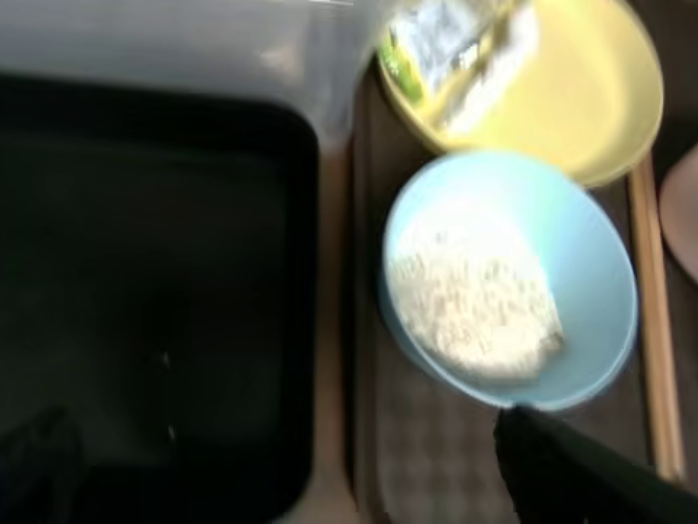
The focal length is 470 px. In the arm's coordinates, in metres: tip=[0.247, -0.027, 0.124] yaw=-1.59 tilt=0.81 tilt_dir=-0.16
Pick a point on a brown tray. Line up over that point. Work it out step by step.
Brown tray: pixel (426, 478)
Spot straight below the gripper: (243, 430)
Gap right in the image ≈ 0.086 m
Gap up in the image ≈ -0.021 m
Image right, in the arm's axes = (cos(yaw), sin(yaw)) = (cos(-1.59), sin(-1.59)) = (-0.019, -1.000)
Image up, in the arm's axes = (-sin(yaw), cos(yaw)) = (1.000, -0.019)
Move = gap right × image right + gap up × image up = 0.086 × (-0.019, -1.000) + (-0.021) × (1.000, -0.019) = (-0.023, -0.086) m
Target = tip + move = (0.247, -0.027) + (-0.023, -0.086) = (0.224, -0.113) m
Length of the move = √((-0.023)² + (-0.086)²) = 0.089 m
Lined up to begin with (within 0.02 m)? 0.089 ≥ 0.02, so no
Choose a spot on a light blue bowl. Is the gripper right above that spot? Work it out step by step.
Light blue bowl: pixel (505, 182)
Spot straight below the gripper: (243, 430)
Gap right in the image ≈ 0.126 m
Gap up in the image ≈ 0.119 m
Image right, in the arm's axes = (cos(yaw), sin(yaw)) = (cos(-1.59), sin(-1.59)) = (-0.019, -1.000)
Image up, in the arm's axes = (-sin(yaw), cos(yaw)) = (1.000, -0.019)
Move = gap right × image right + gap up × image up = 0.126 × (-0.019, -1.000) + 0.119 × (1.000, -0.019) = (0.117, -0.128) m
Target = tip + move = (0.247, -0.027) + (0.117, -0.128) = (0.364, -0.155) m
Length of the move = √(0.117² + (-0.128)²) = 0.173 m
Lined up (within 0.02 m)? 0.173 ≥ 0.02, so no
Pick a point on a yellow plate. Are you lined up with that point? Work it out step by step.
Yellow plate: pixel (576, 115)
Spot straight below the gripper: (243, 430)
Gap right in the image ≈ 0.202 m
Gap up in the image ≈ 0.188 m
Image right, in the arm's axes = (cos(yaw), sin(yaw)) = (cos(-1.59), sin(-1.59)) = (-0.019, -1.000)
Image up, in the arm's axes = (-sin(yaw), cos(yaw)) = (1.000, -0.019)
Move = gap right × image right + gap up × image up = 0.202 × (-0.019, -1.000) + 0.188 × (1.000, -0.019) = (0.184, -0.206) m
Target = tip + move = (0.247, -0.027) + (0.184, -0.206) = (0.431, -0.233) m
Length of the move = √(0.184² + (-0.206)²) = 0.276 m
Lined up (within 0.02 m)? 0.276 ≥ 0.02, so no
